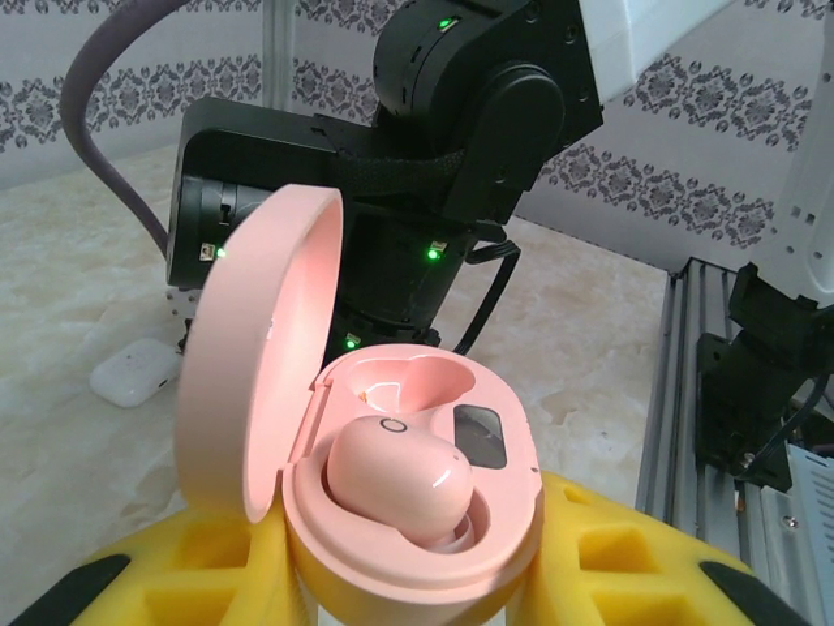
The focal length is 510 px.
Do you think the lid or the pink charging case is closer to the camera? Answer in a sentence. When the lid and the pink charging case are compared by distance to the camera, the closer is the lid.
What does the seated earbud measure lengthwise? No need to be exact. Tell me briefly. Lengthwise, the seated earbud comes in at around 0.02 m.
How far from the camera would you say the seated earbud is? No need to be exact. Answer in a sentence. The camera sees the seated earbud at a depth of 0.07 m.
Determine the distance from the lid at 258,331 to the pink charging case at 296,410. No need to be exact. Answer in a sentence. The Euclidean distance from the lid at 258,331 to the pink charging case at 296,410 measures 0.04 m.
